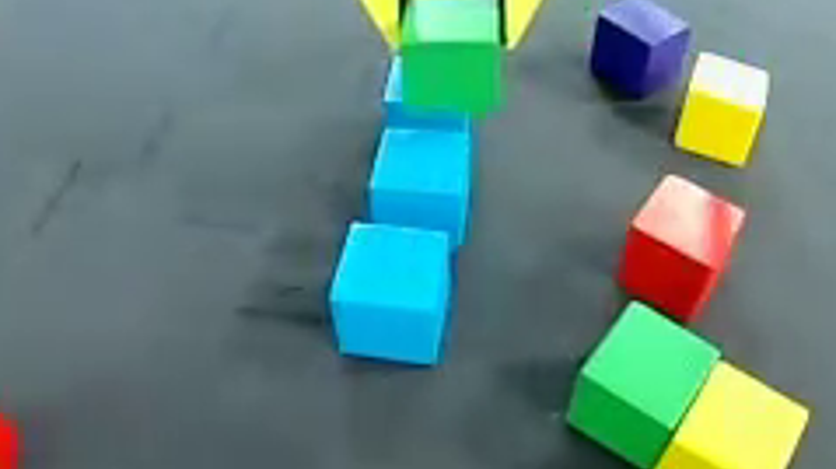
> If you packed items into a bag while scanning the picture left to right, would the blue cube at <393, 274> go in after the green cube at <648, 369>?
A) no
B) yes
A
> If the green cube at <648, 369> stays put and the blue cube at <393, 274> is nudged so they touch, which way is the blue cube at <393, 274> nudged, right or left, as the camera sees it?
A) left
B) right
B
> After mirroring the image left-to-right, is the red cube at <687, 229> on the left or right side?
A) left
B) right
A
